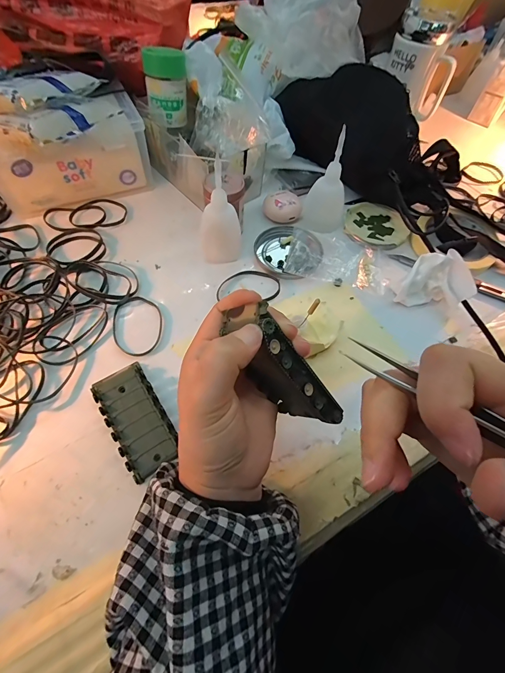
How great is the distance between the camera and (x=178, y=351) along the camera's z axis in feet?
0.986

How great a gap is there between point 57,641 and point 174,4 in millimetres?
641

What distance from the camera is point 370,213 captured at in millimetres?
421

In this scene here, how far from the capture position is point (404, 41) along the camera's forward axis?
17.88 inches

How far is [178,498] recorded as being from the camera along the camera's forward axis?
0.164 meters

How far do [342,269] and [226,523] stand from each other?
28.4 centimetres

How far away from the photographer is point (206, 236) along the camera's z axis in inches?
13.22

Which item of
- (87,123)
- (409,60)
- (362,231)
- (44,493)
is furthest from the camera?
(409,60)

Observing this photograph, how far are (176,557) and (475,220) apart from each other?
476 mm

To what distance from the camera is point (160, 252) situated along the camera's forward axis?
0.370m

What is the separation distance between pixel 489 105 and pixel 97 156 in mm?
657

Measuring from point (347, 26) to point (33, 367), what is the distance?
574mm

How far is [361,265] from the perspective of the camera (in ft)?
1.188

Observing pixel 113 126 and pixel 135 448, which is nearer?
pixel 135 448

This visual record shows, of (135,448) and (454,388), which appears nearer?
(454,388)

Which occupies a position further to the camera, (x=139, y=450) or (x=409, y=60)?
(x=409, y=60)

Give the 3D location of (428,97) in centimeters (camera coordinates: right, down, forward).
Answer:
(34.0, -46.0, 60.9)

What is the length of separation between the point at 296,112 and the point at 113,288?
0.338 m

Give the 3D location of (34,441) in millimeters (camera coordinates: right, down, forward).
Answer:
(-175, 85, 253)

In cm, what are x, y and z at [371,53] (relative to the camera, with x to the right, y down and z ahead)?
(19.5, -46.5, 51.9)

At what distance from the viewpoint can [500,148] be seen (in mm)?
604

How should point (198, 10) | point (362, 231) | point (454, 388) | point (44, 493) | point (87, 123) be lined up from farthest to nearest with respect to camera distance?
point (198, 10) → point (362, 231) → point (87, 123) → point (44, 493) → point (454, 388)

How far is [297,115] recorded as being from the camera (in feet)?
1.404
